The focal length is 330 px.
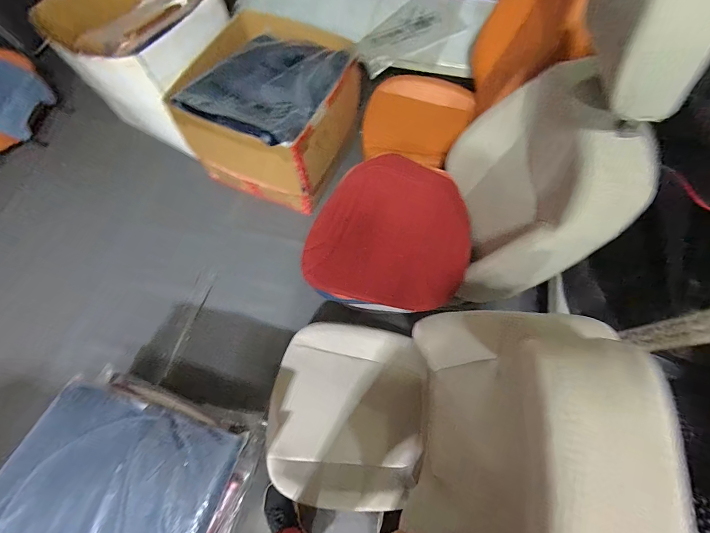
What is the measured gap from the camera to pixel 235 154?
138.5 cm

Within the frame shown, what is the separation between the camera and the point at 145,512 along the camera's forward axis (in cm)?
70.9

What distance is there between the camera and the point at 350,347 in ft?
3.505

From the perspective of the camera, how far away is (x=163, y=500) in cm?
71.8

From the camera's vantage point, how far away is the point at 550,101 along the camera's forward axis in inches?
28.54

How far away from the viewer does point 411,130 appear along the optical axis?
4.676 feet

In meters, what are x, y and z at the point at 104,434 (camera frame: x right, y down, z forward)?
(-0.597, 0.401, 0.777)

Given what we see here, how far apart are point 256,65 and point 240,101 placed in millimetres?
189

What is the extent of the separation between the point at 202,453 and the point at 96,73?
52.60 inches

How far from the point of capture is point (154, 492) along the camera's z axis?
0.727m

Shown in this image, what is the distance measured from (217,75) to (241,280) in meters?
0.777

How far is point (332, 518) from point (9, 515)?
2.523 ft

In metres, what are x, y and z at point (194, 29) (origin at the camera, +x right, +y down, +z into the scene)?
(-0.596, -0.879, 1.205)

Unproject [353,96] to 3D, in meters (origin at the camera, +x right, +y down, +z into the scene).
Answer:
(-0.007, -0.649, 1.243)

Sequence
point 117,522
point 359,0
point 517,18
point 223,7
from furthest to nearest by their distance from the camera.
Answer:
point 359,0
point 223,7
point 517,18
point 117,522

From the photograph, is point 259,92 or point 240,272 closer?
point 259,92

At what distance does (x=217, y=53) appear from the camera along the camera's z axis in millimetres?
1261

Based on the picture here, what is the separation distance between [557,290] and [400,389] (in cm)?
60.2

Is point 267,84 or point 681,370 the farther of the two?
point 267,84

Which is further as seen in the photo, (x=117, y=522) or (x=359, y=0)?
(x=359, y=0)

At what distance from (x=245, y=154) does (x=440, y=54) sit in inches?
38.18

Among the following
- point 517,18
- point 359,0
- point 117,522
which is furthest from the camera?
point 359,0

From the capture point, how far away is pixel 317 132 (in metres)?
1.103
